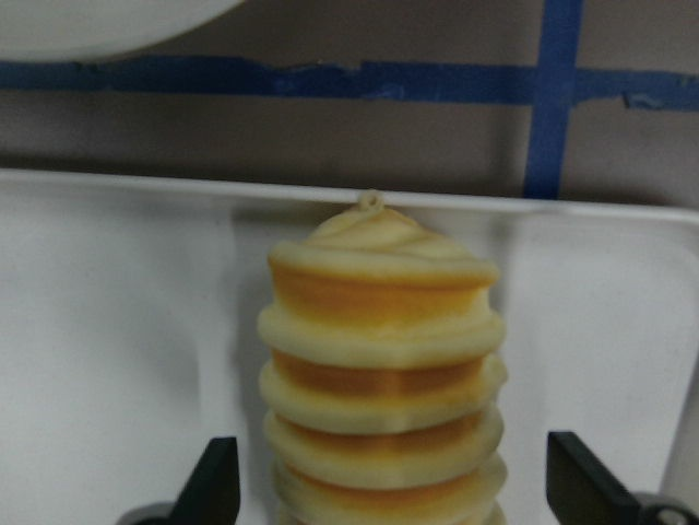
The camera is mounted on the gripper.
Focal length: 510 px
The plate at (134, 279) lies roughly 9 centimetres from the fingertips.
